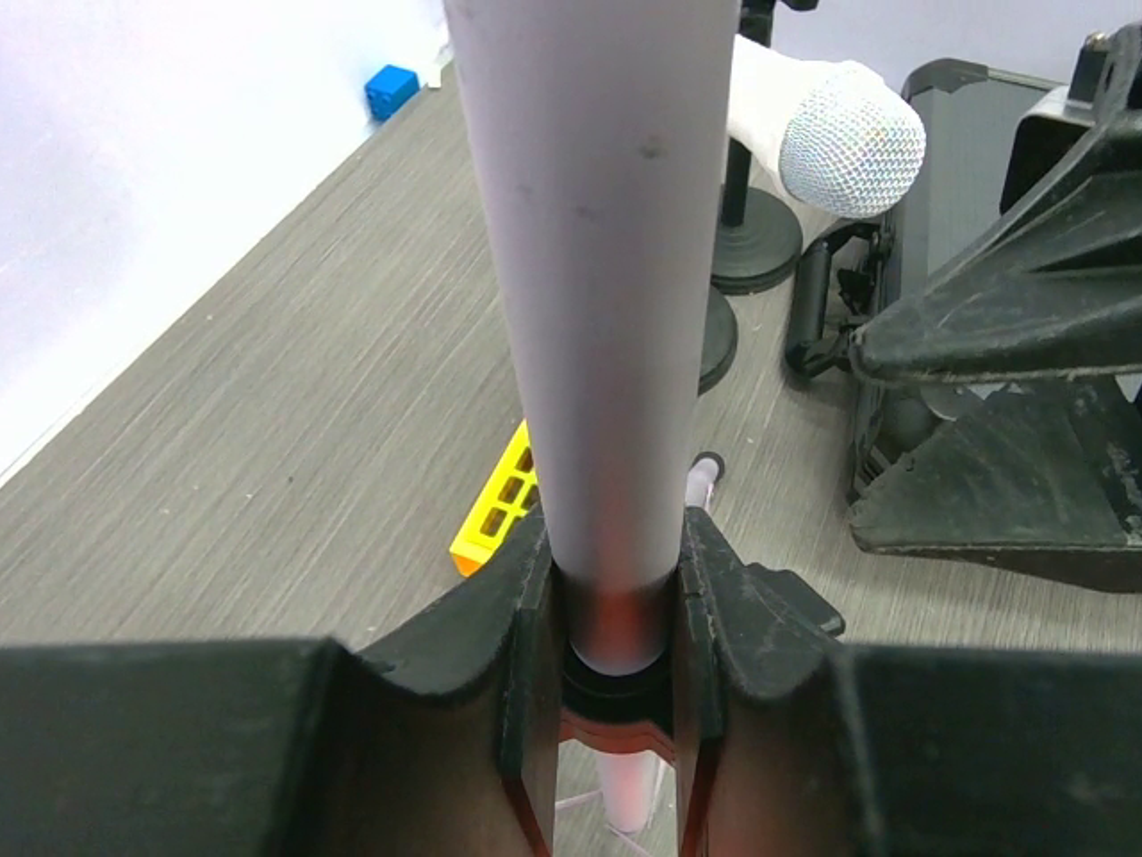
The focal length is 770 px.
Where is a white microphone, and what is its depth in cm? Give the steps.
Location: (825, 129)
Endpoints: (808, 203), (836, 63)
Span in the image = √((836 - 808)² + (203 - 63)²) = 143 px
True span ≈ 4.6 cm
Depth = focal length · true span / span in the image = 770 · 4.6 / 143 = 24.8 cm
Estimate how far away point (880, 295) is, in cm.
46.8
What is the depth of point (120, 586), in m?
0.438
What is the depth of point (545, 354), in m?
0.072
